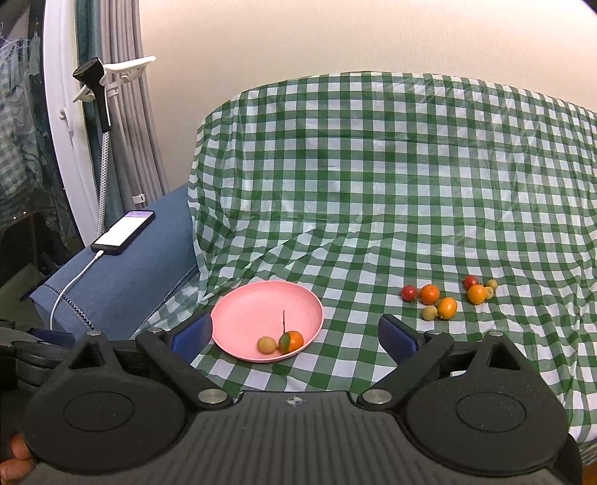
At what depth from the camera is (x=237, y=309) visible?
51.4 centimetres

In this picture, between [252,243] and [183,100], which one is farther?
[183,100]

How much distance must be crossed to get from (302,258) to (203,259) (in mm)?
225

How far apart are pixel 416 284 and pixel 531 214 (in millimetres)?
414

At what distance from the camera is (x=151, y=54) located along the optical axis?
0.88 metres

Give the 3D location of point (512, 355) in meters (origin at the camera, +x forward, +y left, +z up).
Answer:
(0.064, -0.069, -0.033)

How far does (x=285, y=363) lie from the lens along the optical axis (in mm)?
411

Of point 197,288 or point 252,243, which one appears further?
point 252,243

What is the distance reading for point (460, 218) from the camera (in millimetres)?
624

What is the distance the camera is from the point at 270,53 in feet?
2.63

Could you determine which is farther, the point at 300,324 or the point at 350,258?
the point at 350,258

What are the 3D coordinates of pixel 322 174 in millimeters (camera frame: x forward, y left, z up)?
(746, -73, 207)

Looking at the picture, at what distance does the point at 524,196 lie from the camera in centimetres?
56.3

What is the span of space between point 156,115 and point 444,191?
116.3 centimetres

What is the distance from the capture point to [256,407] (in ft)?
0.18

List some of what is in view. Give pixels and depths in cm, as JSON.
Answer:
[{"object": "phone", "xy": [123, 232], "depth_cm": 47.9}, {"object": "pink plate", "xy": [261, 302], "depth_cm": 53.1}, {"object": "small yellow fruit", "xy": [266, 344], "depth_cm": 41.7}]

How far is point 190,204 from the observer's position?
623 millimetres

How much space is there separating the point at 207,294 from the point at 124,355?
18.86 inches
